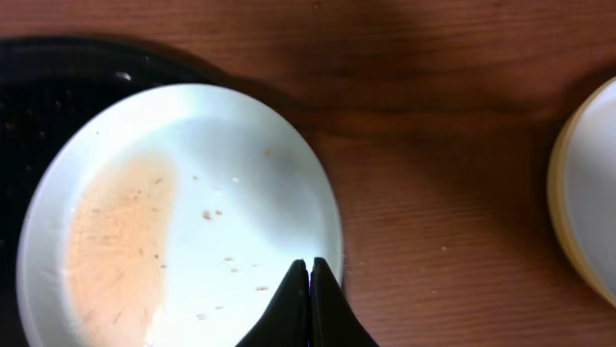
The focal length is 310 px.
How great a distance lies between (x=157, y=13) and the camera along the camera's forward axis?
9.16 inches

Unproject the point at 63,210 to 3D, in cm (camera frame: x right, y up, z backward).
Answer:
(-15.3, -2.4, -19.5)

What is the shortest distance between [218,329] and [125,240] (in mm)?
83

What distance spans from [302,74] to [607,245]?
24.6cm

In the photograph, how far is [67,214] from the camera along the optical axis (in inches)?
7.72

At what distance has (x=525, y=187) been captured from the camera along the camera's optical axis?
22.2 centimetres

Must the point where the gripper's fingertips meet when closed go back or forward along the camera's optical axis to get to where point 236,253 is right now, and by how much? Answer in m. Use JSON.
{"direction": "forward", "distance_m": 0.109}

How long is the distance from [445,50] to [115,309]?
291mm

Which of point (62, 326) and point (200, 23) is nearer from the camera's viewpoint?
point (62, 326)

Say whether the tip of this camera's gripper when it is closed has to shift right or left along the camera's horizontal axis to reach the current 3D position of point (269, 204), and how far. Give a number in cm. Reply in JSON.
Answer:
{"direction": "left", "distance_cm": 2.3}

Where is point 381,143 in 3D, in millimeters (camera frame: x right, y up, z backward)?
(55, 21, -224)

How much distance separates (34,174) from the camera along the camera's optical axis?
0.208 meters

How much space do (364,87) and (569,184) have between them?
0.162m

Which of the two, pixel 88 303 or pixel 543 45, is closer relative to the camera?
pixel 88 303

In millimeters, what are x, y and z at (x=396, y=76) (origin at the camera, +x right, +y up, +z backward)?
(68, 71, -231)

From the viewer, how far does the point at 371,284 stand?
0.208 m

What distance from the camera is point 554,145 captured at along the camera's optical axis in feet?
0.741

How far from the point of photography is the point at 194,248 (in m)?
0.204

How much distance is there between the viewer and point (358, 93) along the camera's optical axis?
22.9 cm

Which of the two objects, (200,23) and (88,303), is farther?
(200,23)

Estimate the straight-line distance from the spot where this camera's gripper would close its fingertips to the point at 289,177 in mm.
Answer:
116

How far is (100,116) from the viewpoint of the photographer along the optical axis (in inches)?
7.71

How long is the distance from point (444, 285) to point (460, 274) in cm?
1.4

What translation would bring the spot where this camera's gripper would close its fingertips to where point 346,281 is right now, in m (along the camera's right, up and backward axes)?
(0.027, -0.038, -0.113)

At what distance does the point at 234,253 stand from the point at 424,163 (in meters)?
0.146
